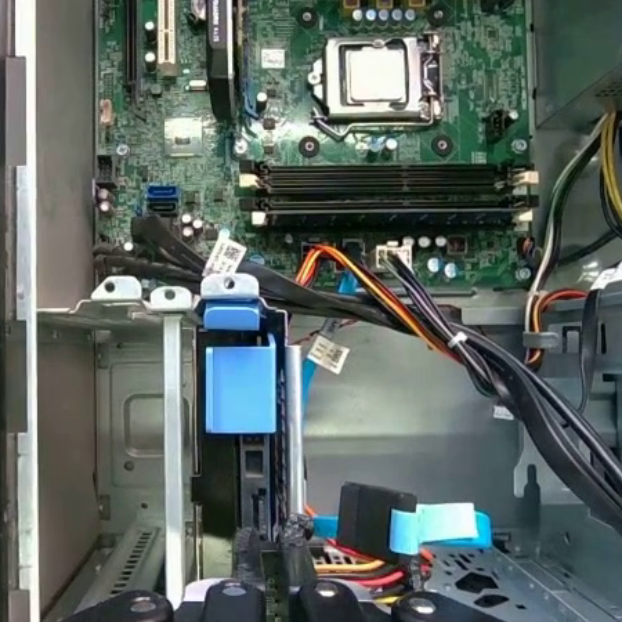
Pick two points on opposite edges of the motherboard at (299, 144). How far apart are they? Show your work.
Actual size ≈ 24.3 cm
Endpoints: (98, 144), (530, 144)
Size in pixels = 530 - 98 = 432 px
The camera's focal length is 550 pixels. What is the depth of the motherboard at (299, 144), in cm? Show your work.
Depth = focal length · actual size / size in pixels = 550 · 24.3 / 432 = 30.9 cm
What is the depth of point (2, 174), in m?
0.15
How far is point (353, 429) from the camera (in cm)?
32.1
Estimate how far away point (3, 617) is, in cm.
14.8
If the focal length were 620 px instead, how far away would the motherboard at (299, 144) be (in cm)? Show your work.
Depth = focal length · actual size / size in pixels = 620 · 24.3 / 432 = 34.9 cm
